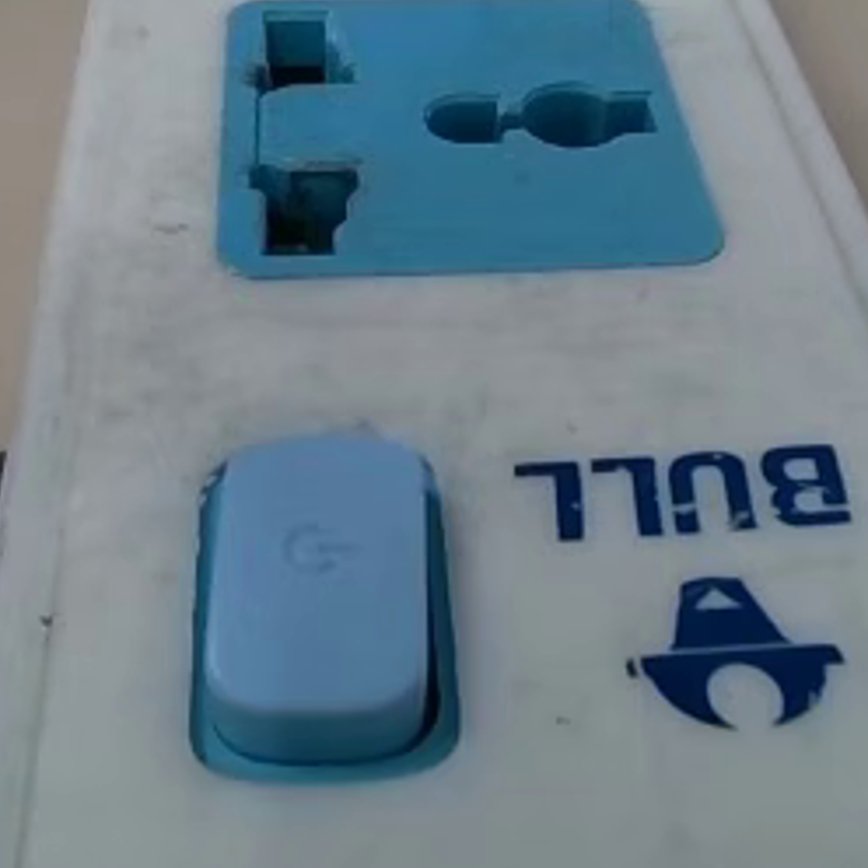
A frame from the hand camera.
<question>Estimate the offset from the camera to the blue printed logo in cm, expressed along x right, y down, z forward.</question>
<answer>(1.8, 1.3, 6.7)</answer>
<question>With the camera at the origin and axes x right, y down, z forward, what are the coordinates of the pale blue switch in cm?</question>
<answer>(-0.2, 1.3, 6.4)</answer>
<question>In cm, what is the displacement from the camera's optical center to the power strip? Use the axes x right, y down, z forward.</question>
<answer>(0.8, 1.5, 6.6)</answer>
